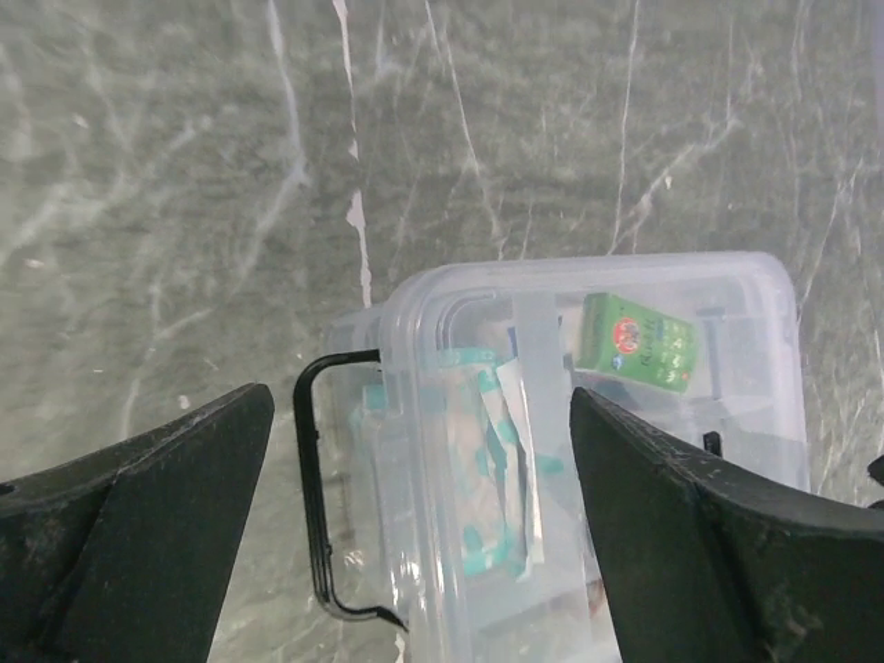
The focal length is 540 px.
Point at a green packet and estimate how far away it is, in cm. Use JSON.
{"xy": [630, 341], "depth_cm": 23.0}
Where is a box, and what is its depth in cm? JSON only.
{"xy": [474, 539], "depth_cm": 19.2}
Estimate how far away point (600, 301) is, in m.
0.223
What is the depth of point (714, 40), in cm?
46.0
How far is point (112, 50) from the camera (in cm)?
25.6
